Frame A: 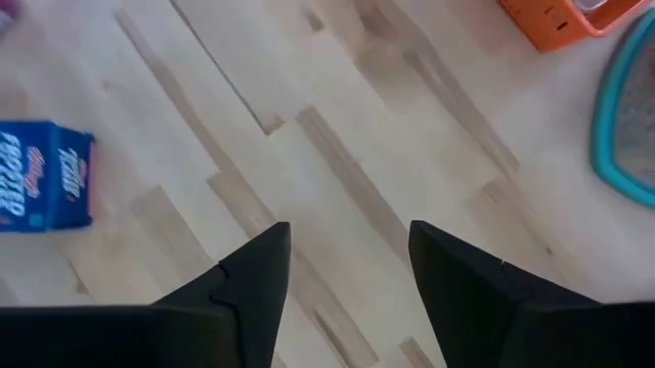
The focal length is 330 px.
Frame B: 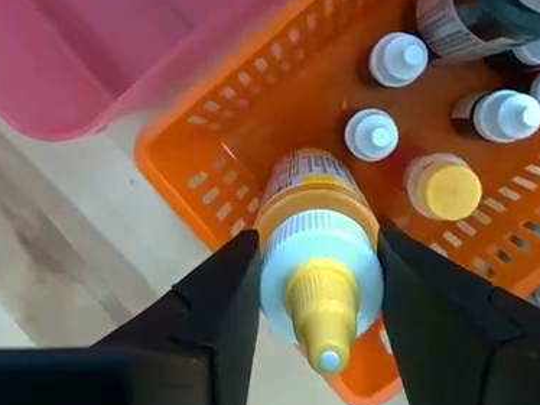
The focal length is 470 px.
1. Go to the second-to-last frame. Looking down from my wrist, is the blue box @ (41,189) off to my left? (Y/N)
Y
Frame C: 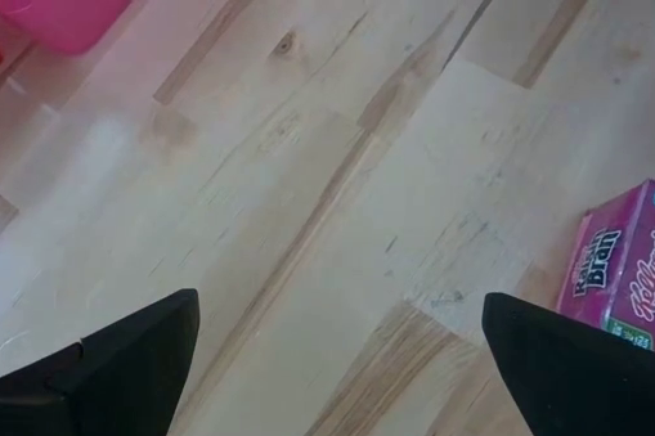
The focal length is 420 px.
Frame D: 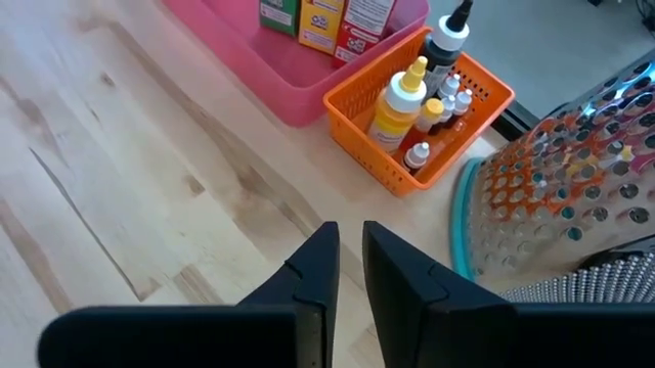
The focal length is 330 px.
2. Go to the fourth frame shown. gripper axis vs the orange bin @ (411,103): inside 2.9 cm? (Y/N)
N
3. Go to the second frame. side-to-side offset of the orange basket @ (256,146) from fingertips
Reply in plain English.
The TCP must translate sideways to align with the orange basket @ (256,146), by 2.2 cm left.
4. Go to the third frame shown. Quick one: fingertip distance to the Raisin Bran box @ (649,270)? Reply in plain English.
From the end effector fingertips to the Raisin Bran box @ (649,270) it is 12.7 cm.
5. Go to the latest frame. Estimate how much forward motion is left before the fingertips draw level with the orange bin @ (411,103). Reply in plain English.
The fingertips would draw level with the orange bin @ (411,103) after a forward move of 14.6 cm.
